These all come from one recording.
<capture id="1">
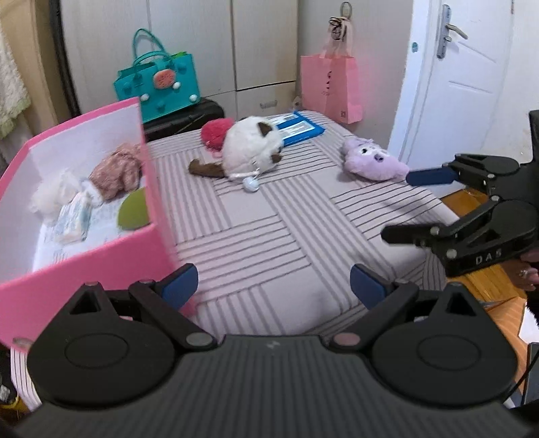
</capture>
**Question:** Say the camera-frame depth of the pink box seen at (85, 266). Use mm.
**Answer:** 108mm

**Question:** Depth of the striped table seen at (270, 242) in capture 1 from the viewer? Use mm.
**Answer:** 260mm

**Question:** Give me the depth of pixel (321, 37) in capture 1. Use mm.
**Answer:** 945mm

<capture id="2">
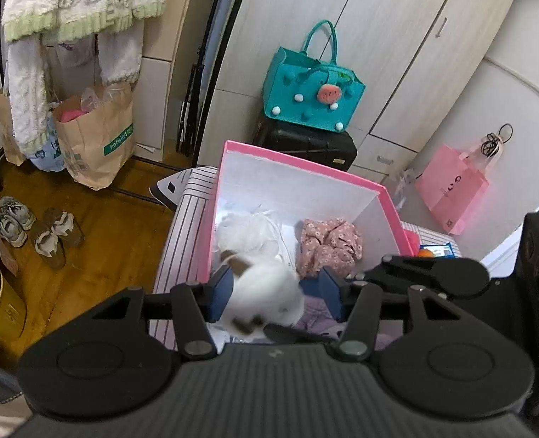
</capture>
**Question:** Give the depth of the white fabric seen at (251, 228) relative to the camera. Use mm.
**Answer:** 274mm

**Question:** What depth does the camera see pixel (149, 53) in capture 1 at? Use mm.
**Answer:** 567mm

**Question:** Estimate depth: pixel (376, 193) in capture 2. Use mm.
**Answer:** 319mm

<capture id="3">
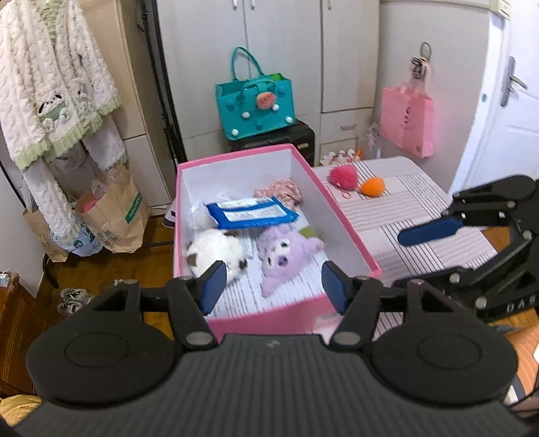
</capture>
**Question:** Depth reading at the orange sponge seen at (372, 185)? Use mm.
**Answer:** 485mm

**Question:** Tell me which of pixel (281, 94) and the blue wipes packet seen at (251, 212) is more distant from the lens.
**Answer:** pixel (281, 94)

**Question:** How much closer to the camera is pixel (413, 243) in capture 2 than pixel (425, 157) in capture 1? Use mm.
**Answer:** 596mm

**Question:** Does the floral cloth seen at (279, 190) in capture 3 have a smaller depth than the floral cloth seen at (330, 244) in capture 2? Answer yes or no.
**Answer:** no

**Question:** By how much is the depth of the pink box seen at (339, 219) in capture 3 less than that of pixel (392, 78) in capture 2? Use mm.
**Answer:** 559mm

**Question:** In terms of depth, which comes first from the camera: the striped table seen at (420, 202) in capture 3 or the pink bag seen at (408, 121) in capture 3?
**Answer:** the striped table

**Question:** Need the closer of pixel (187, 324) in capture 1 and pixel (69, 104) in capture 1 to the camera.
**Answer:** pixel (187, 324) in capture 1

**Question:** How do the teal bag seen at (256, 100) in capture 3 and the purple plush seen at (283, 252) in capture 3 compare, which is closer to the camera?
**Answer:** the purple plush

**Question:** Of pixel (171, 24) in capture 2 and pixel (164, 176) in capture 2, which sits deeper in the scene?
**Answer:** pixel (164, 176) in capture 2

